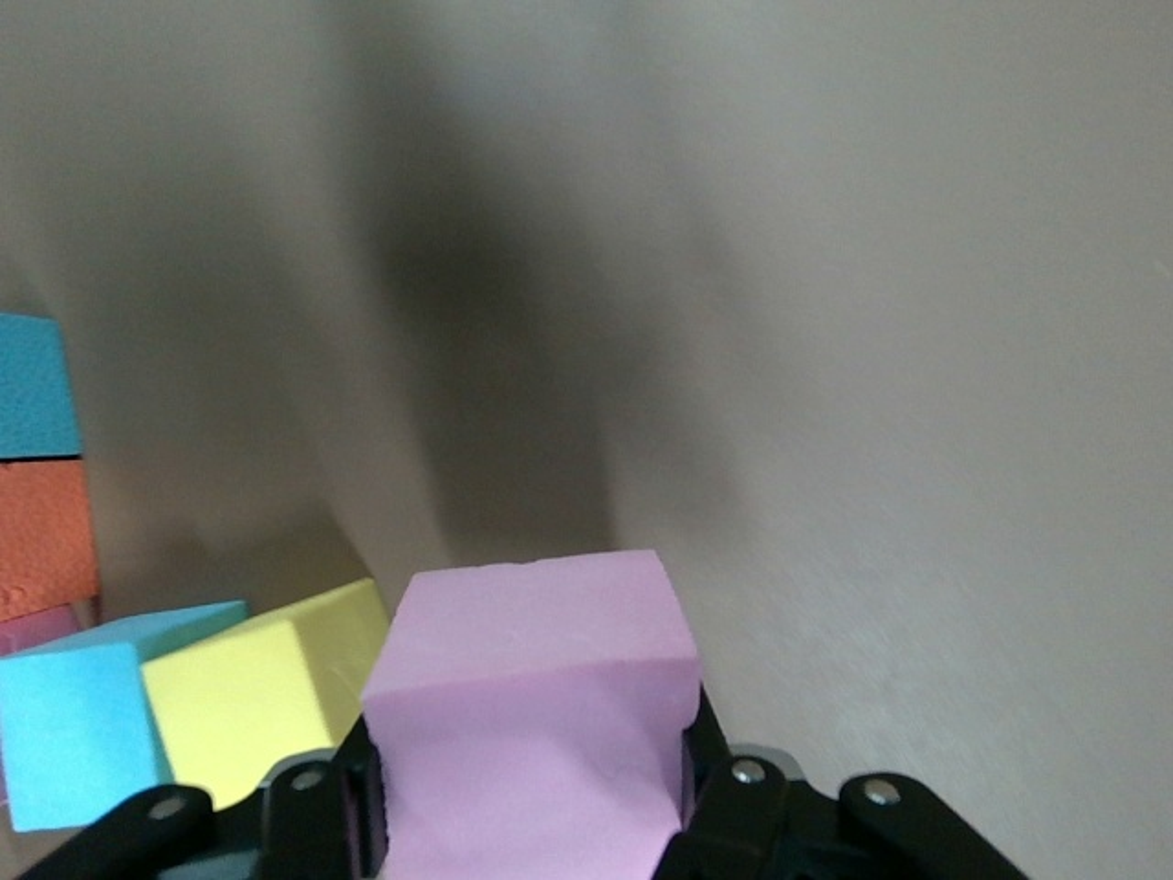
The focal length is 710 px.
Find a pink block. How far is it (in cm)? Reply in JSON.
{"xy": [532, 695], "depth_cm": 12.9}
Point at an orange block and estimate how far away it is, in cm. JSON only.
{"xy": [46, 530], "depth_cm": 28.1}
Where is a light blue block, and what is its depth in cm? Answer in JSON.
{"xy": [39, 420], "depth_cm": 28.6}
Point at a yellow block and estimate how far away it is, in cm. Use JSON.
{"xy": [263, 692], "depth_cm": 22.9}
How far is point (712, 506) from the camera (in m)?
0.26
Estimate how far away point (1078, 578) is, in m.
0.24
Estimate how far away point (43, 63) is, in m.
0.31
